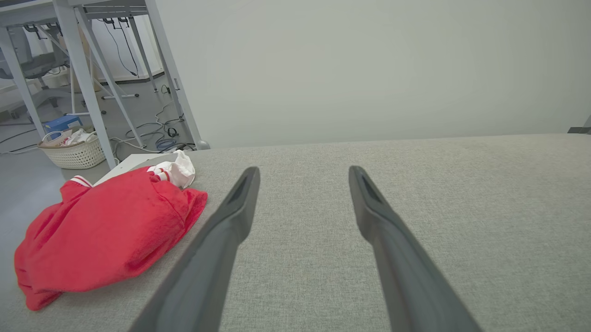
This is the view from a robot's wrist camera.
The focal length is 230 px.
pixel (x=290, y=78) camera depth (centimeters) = 61.6
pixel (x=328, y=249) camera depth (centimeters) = 25.3
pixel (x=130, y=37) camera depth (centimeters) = 211.1
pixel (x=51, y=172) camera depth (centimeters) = 117.6
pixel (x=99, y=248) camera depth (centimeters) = 21.8
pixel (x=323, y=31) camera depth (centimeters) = 54.0
